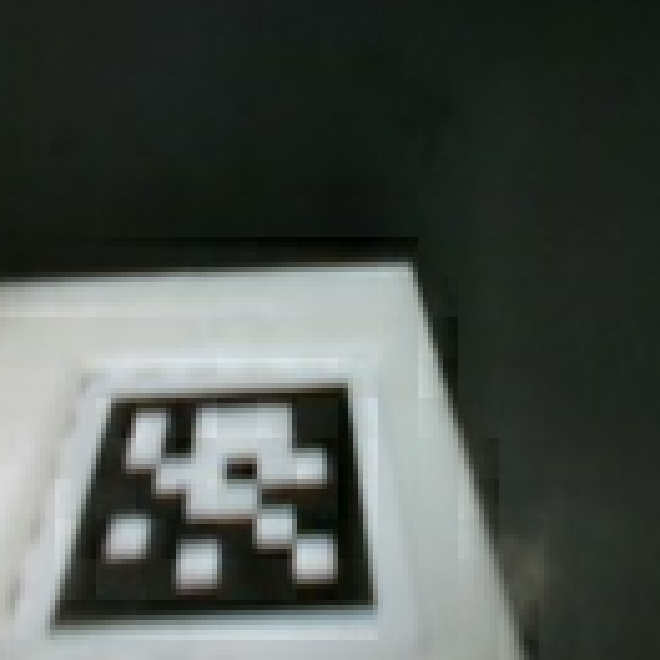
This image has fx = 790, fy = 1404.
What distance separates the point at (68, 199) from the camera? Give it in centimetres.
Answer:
9.4
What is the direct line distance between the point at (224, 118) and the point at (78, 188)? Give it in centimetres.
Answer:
1.8
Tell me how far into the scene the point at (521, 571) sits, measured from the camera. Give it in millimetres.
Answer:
111
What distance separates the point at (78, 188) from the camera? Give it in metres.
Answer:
0.094
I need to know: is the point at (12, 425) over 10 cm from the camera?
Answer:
no
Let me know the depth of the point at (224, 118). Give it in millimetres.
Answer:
94
